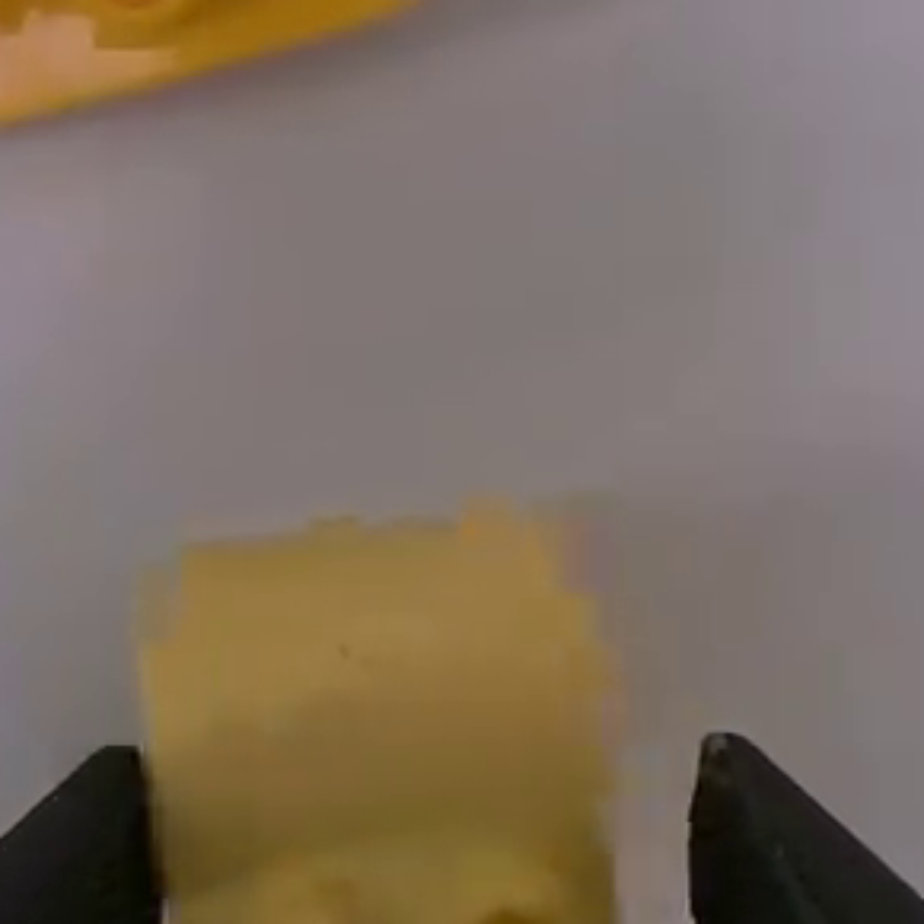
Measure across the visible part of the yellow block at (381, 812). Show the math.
Real size ≈ 3.1 cm
Endpoints: (154, 822), (609, 803)
Size in pixels = √((609 - 154)² + (822 - 803)²) = 455 px
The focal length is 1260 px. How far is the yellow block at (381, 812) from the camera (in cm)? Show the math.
Distance = focal length · real size / size in pixels = 1260 · 3.1 / 455 = 8.6 cm
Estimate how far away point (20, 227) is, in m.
0.093
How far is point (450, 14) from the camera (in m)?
0.090
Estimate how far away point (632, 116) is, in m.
0.092
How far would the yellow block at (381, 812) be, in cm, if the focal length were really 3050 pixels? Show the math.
Distance = focal length · real size / size in pixels = 3050 · 3.1 / 455 = 20.8 cm
